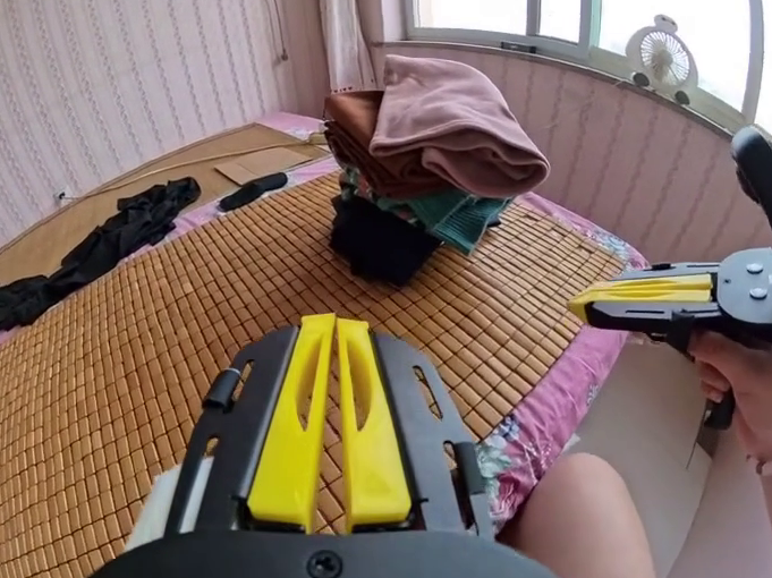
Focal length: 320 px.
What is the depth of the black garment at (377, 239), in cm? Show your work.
Physical size ~ 14.0 cm
Endpoints: (360, 276), (391, 213)
Apparent size = sqrt((391 - 360)**2 + (276 - 213)**2) = 70 px
Distance from the camera = focal length * physical size / apparent size = 320 * 14.0 / 70 = 64.0 cm
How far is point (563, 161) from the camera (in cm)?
113.0
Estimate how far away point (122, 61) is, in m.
1.160
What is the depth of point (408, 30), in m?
1.402
